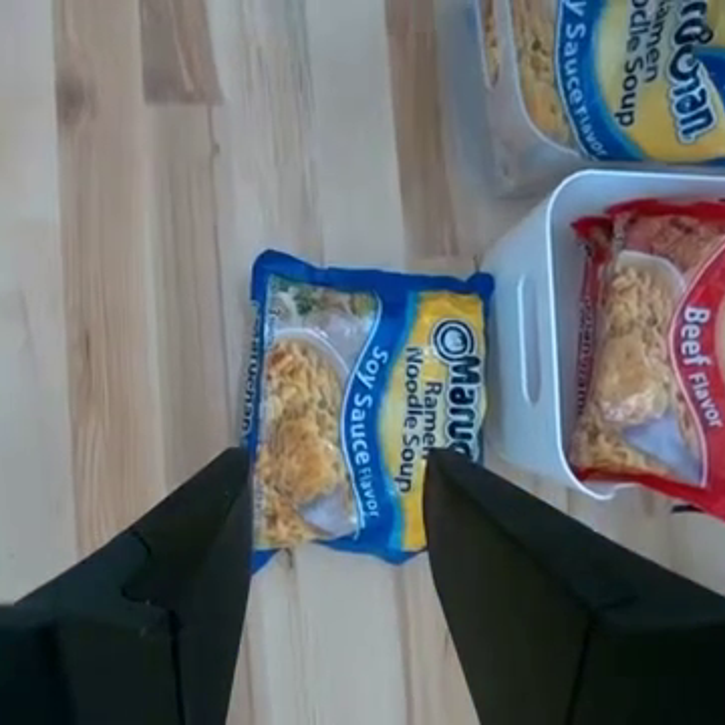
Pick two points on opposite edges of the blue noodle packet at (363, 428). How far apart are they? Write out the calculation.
Actual size ≈ 13.6 cm
Opposite edges: (356, 552), (372, 271)
Size in the image = √((372 − 356)² + (552 − 271)²) = 281 px
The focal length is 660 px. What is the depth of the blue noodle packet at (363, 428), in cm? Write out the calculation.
Distance = focal length × actual size / size in the image = 660 × 13.6 / 281 = 31.9 cm
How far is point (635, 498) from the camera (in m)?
0.36
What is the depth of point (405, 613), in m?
0.33
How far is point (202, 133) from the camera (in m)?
0.34
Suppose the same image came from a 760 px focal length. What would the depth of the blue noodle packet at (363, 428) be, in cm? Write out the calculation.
Distance = focal length × actual size / size in the image = 760 × 13.6 / 281 = 36.8 cm
